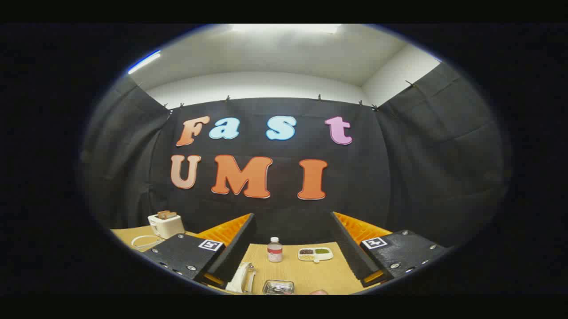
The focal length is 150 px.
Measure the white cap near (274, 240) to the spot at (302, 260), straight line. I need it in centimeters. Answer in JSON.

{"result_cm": 22.9}

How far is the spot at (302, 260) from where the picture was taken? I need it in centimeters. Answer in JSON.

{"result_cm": 55.5}

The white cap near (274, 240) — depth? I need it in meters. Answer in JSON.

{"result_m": 0.506}

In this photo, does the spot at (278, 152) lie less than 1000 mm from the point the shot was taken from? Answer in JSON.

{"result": true}

